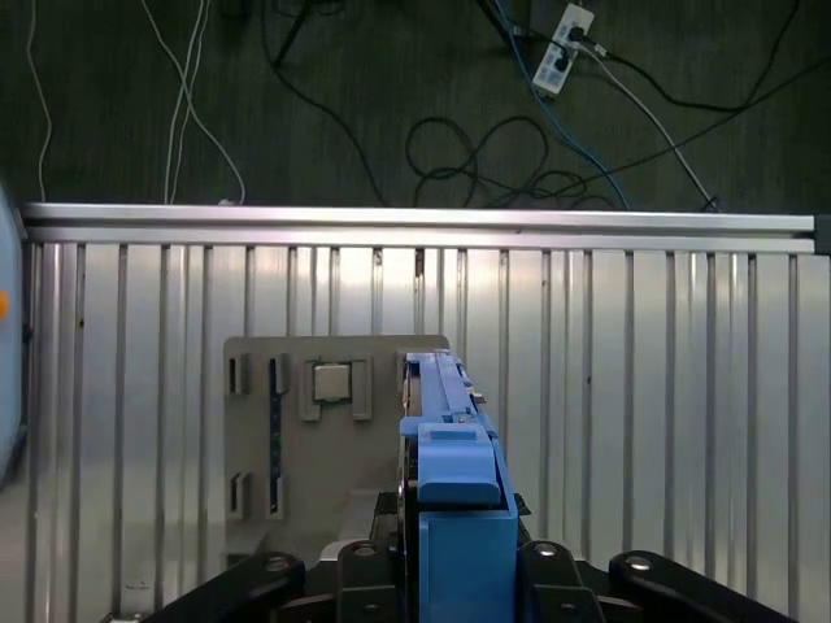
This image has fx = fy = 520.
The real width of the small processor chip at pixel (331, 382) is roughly 3 cm.
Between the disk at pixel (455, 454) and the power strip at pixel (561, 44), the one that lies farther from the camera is the power strip.
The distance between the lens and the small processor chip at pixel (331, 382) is 47 cm.
